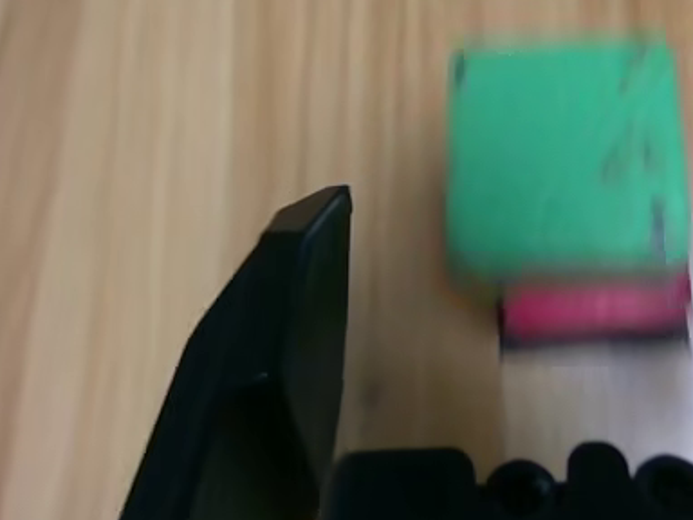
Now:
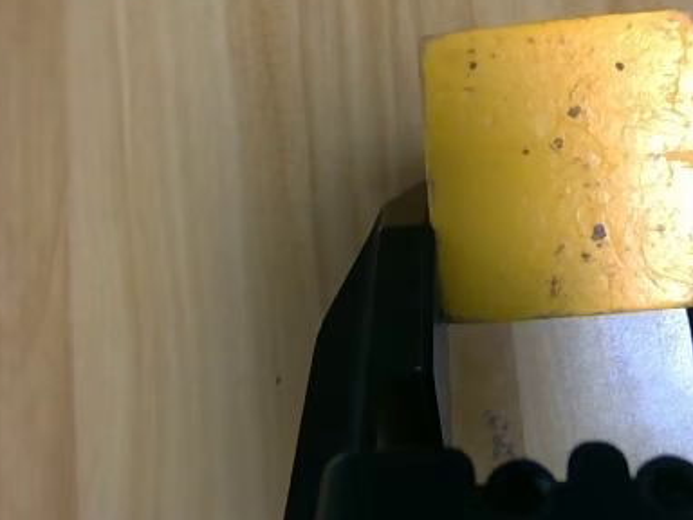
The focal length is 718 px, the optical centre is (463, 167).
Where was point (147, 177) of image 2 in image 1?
[131, 198]
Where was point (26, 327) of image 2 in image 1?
out of view
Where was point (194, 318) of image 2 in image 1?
[157, 349]
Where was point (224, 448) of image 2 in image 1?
hidden
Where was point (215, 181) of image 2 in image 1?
[200, 204]
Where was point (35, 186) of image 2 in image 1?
[18, 202]
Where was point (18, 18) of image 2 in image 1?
[33, 40]
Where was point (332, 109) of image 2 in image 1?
[329, 134]
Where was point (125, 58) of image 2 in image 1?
[128, 79]
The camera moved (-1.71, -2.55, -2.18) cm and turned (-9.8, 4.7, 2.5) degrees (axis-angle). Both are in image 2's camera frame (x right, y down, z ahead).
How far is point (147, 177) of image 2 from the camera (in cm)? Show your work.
Same point in image 1: (131, 198)
Lens distortion: small
Without the rotation = (131, 198) rotated by (9.8, -4.7, -2.5) degrees = (53, 90)
Shift in x = 53 - 147 = -94 px
Pixels from centre = 53 - 463 = -410 px
Depth = (focal length × move right - pixels from centre × move ahead) / shift = (718 × (-1.71) - (-410) × (-2.18)) / (-94) = (-1227.78 - 893.8) / (-94) = -2121.58 / (-94) = 22.6 cm
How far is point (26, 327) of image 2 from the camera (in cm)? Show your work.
Same point in image 1: out of view, so can't triangulate
Estimated depth ≈ 21.9 cm
